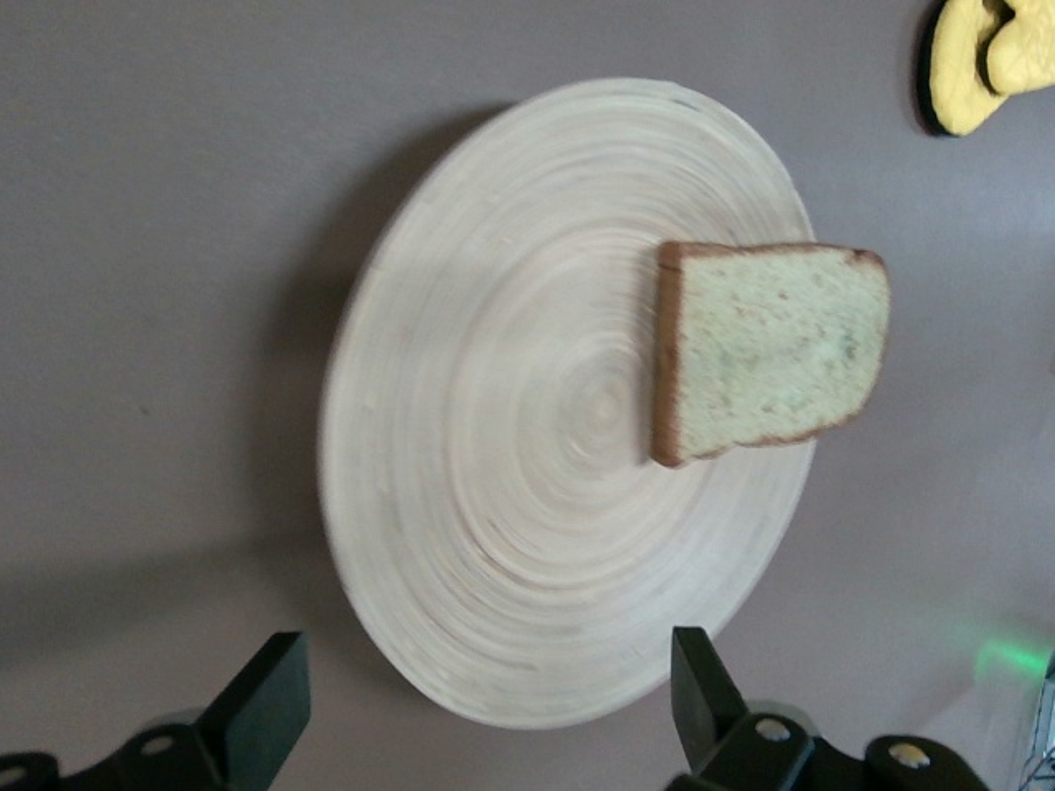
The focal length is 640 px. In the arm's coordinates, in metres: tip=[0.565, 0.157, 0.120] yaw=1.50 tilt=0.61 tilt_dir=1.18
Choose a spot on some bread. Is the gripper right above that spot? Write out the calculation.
Bread: at (770, 333)
Spot straight below the gripper: (369, 519)
Gap right in the image ≈ 0.218 m
Gap up in the image ≈ 0.047 m
Image right, in the arm's axes = (cos(yaw), sin(yaw)) = (cos(1.50), sin(1.50)) = (0.071, 0.997)
Image up, in the arm's axes = (-sin(yaw), cos(yaw)) = (-0.997, 0.071)
Move = gap right × image right + gap up × image up = 0.218 × (0.071, 0.997) + 0.047 × (-0.997, 0.071) = (-0.031, 0.221) m
New position = tip + move = (0.565, 0.157) + (-0.031, 0.221) = (0.534, 0.378) m
Length of the move = √((-0.031)² + 0.221²) = 0.223 m
Lined up (within 0.02 m)? 0.223 ≥ 0.02, so no
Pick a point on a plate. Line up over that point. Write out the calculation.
Plate: at (521, 559)
Spot straight below the gripper: (369, 519)
Gap right in the image ≈ 0.079 m
Gap up in the image ≈ -0.052 m
Image right, in the arm's axes = (cos(yaw), sin(yaw)) = (cos(1.50), sin(1.50)) = (0.071, 0.997)
Image up, in the arm's axes = (-sin(yaw), cos(yaw)) = (-0.997, 0.071)
Move = gap right × image right + gap up × image up = 0.079 × (0.071, 0.997) + (-0.052) × (-0.997, 0.071) = (0.057, 0.075) m
New position = tip + move = (0.565, 0.157) + (0.057, 0.075) = (0.622, 0.232) m
Length of the move = √(0.057² + 0.075²) = 0.094 m
Lined up before the move (within 0.02 m)? 0.094 ≥ 0.02, so no
